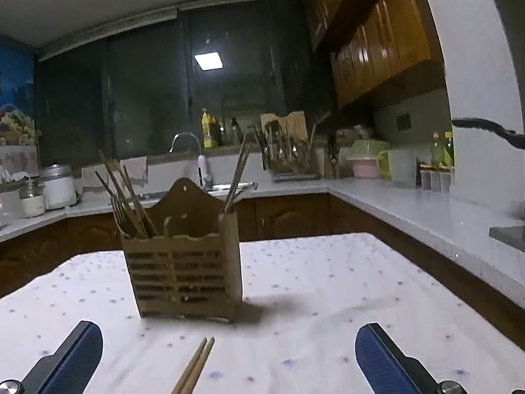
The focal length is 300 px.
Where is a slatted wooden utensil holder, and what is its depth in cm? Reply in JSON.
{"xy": [186, 270], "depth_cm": 38.1}
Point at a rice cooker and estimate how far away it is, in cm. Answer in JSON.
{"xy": [57, 183], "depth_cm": 175.0}
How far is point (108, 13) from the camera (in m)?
1.76
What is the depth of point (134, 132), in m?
2.14
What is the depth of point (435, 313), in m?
0.30
